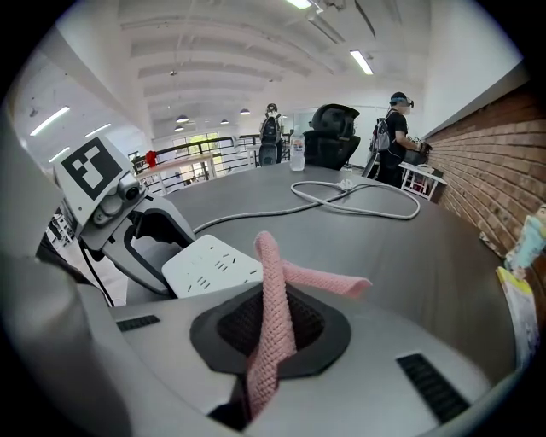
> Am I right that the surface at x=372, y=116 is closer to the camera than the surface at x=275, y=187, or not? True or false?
False
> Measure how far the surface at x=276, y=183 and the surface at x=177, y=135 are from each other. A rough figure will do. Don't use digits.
Two hundred twenty-four inches
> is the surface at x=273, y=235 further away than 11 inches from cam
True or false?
False
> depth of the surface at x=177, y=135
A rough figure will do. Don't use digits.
One hundred forty-four inches
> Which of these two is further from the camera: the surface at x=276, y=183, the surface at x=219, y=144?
The surface at x=219, y=144
